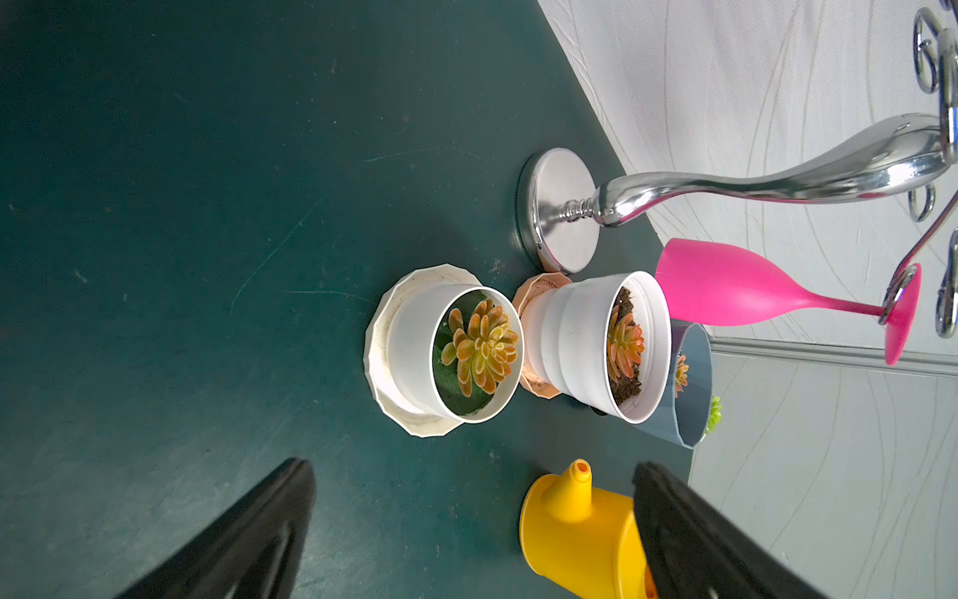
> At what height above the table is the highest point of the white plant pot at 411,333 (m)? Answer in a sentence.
Measured up from the table, the highest point of the white plant pot at 411,333 is at 0.068 m.
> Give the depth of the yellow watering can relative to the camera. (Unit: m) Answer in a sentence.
The range from the camera to the yellow watering can is 0.318 m.
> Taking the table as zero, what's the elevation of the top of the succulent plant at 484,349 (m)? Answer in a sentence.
Measured up from the table, the highest point of the succulent plant at 484,349 is at 0.090 m.
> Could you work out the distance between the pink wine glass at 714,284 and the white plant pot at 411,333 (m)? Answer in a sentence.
Measured point to point, the pink wine glass at 714,284 and the white plant pot at 411,333 are 0.283 m apart.
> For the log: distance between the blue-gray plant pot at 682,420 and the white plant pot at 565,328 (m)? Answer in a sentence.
distance from the blue-gray plant pot at 682,420 to the white plant pot at 565,328 is roughly 0.253 m
